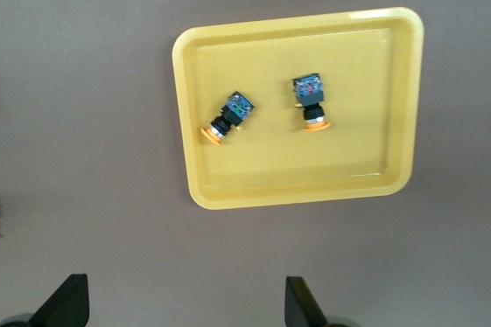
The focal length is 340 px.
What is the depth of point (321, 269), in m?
0.582
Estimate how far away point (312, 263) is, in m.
0.579
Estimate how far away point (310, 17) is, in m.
0.435
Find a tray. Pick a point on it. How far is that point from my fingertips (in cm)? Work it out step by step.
Where the fingertips would meet: at (190, 285), depth ≈ 16.4 cm
Tray: at (385, 56), depth ≈ 47.3 cm
Forward = object depth - fingertip depth = 47.3 - 16.4 = 30.9 cm
Right of the fingertips ≈ 25.3 cm
Down from the fingertips ≈ -20.9 cm
Total distance = sqrt(forward^2 + right^2 + down^2) = sqrt(30.9^2 + 25.3^2 + (-20.9)^2) = 45.1 cm
